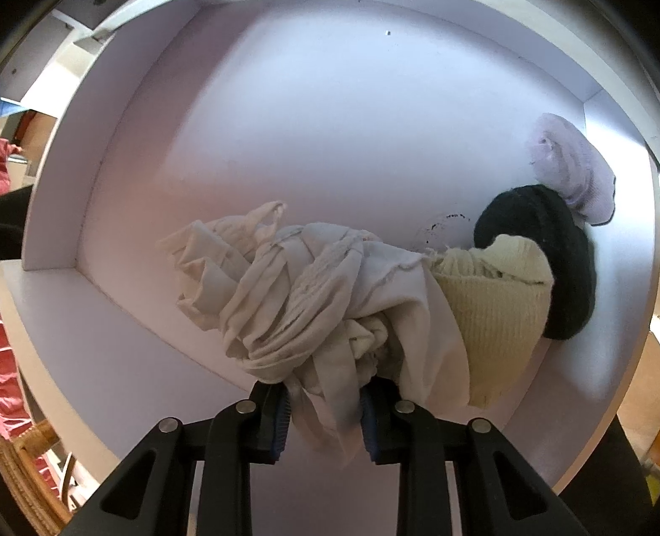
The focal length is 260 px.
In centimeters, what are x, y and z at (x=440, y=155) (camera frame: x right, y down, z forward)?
(7.5, -7.8, 15.5)

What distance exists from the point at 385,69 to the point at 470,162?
3.87 inches

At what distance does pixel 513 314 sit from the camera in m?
0.08

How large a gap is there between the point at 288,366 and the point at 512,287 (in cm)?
8.9

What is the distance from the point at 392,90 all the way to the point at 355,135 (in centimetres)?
5.2

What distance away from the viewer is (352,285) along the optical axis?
0.261 ft

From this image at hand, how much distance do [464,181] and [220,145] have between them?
17.6 centimetres

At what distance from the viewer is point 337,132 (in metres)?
0.16

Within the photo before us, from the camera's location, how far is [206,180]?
0.17 m

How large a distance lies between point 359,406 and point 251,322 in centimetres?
4.8

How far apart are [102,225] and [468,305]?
0.30m

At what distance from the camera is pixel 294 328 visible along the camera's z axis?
0.246 ft

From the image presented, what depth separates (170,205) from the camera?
0.572ft

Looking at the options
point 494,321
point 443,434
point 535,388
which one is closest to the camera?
point 443,434

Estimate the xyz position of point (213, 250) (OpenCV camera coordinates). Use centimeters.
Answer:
(-3.9, -0.6, 8.1)

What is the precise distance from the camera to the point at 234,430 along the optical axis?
0.06 meters

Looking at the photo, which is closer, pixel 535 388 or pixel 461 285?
pixel 461 285

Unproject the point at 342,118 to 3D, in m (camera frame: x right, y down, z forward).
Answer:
(0.009, -0.105, 0.162)

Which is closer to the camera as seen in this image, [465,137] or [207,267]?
[207,267]

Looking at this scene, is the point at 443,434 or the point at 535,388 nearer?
the point at 443,434

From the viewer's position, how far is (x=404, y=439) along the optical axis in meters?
0.06

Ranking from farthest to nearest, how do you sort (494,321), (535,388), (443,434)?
(535,388) > (494,321) > (443,434)

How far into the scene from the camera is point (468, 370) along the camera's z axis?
0.292ft
